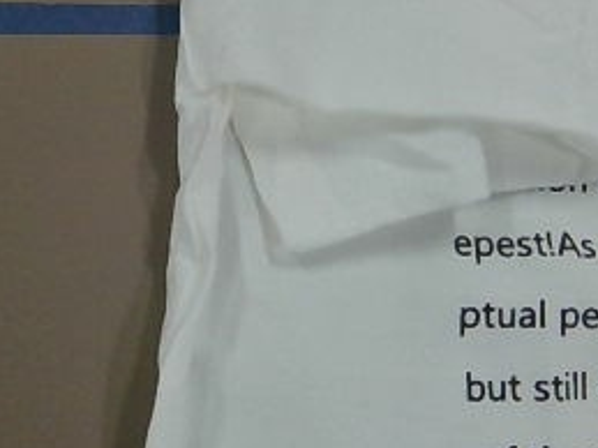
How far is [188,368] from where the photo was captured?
316 mm

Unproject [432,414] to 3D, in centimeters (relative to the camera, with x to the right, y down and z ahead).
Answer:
(4.0, 5.8, 33.8)

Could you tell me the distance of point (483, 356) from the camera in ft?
1.135

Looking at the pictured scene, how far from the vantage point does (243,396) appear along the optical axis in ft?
1.048

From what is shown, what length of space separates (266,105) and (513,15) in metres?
0.092

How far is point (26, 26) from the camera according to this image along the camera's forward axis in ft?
1.048

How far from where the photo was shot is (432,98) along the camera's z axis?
0.355m

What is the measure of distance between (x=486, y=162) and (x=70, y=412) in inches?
6.06

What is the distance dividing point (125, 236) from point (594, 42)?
173mm

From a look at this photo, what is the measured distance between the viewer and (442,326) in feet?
1.126

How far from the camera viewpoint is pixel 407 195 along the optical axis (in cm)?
34.6

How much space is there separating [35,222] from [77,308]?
2.8cm

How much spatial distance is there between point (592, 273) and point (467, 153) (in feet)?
0.180

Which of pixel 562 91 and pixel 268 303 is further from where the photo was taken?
pixel 562 91

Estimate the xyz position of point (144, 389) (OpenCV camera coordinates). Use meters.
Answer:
(-0.045, 0.049, 0.313)

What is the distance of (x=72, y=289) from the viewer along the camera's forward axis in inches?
12.26

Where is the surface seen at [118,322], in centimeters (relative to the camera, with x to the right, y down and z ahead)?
(-5.3, 2.9, 31.4)

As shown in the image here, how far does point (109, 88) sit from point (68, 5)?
0.096ft

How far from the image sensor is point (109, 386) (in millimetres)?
310
